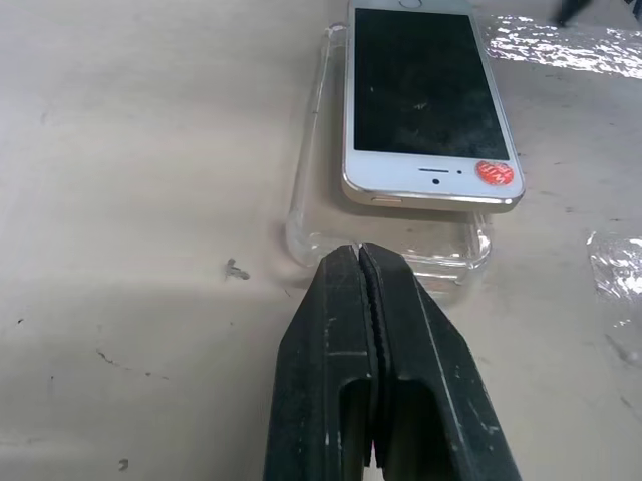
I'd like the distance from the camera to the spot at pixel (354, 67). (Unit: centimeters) From the lens, the spot at pixel (354, 67) is about 14.6 cm away.
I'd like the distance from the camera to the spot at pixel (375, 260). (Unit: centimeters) From the lens, the spot at pixel (375, 260) is about 8.7 cm away.
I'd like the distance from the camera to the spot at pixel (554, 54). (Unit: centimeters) From the lens, the spot at pixel (554, 54) is about 18.9 cm away.
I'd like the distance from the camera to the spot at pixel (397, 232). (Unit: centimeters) From the lens, the spot at pixel (397, 232) is about 12.6 cm away.
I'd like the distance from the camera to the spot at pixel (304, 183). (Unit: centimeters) From the lens, the spot at pixel (304, 183) is about 13.4 cm away.
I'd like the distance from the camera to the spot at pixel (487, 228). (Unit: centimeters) From the lens, the spot at pixel (487, 228) is about 13.0 cm away.
